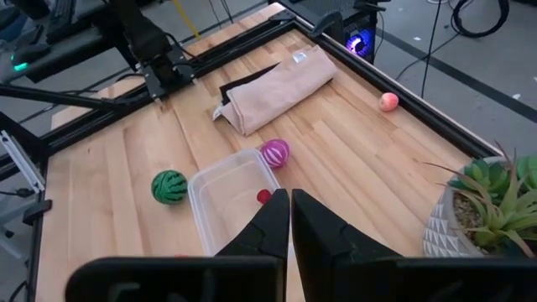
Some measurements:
Question: Would moving the gripper 6.4 inches in its pointing direction leave it still before the tupperware tub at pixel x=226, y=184? Answer yes or no.
Answer: Yes.

Question: Estimate the distance from the fingertips to the purple-pink ball.
Answer: 13.9 inches.

Question: How big is the sideways gap from the hand to the tupperware tub, and which way?
Answer: Left: 3.0 inches.

